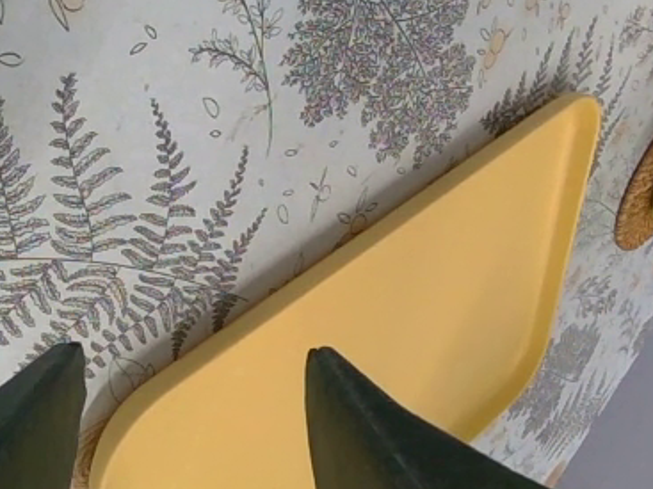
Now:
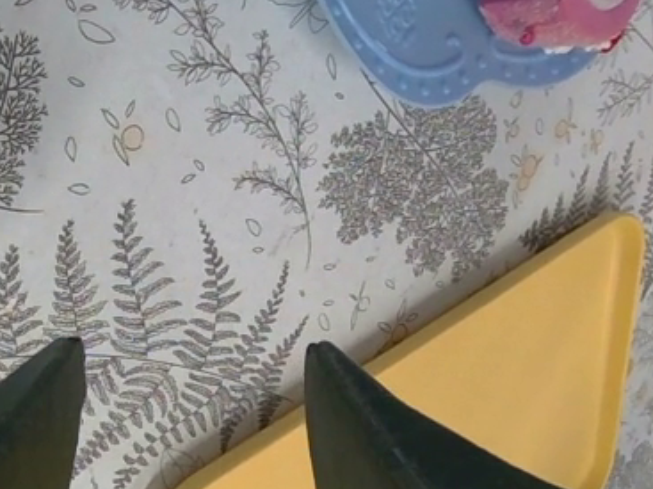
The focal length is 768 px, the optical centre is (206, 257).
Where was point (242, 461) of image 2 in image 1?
[197, 369]
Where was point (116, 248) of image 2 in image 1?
[55, 132]
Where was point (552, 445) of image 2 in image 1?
[493, 332]
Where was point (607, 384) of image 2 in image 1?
[548, 271]
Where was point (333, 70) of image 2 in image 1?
out of view
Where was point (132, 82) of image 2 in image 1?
out of view
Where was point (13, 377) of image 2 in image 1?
on the gripper
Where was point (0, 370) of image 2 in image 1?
out of view
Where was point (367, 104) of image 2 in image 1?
out of view
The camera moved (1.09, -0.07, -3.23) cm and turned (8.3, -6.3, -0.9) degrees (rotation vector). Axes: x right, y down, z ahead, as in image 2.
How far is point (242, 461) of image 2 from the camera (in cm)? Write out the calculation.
Same point in image 1: (197, 369)
Lens distortion: small
Without the rotation = (197, 369) rotated by (-8.3, 6.3, 0.9) degrees = (280, 487)
Disparity in x = 280 - 242 = 38 px
Pixels from centre = 280 - 206 = 74 px
Depth = (focal length * move right - pixels from centre * move ahead) / disparity = (768 * 1.09 - 74 * (-3.23)) / 38 = (837.12 - (-239.02)) / 38 = 1076.14 / 38 = 28.3 cm
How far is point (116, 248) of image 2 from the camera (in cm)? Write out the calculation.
Same point in image 1: (55, 132)
Lens distortion: small
Without the rotation = (55, 132) rotated by (-8.3, 6.3, 0.9) degrees = (144, 244)
Disparity in x = 144 - 116 = 28 px
Pixels from centre = 144 - 206 = -62 px
Depth = (focal length * move right - pixels from centre * move ahead) / disparity = (768 * 1.09 - (-62) * (-3.23)) / 28 = (837.12 - 200.26) / 28 = 636.86 / 28 = 22.7 cm
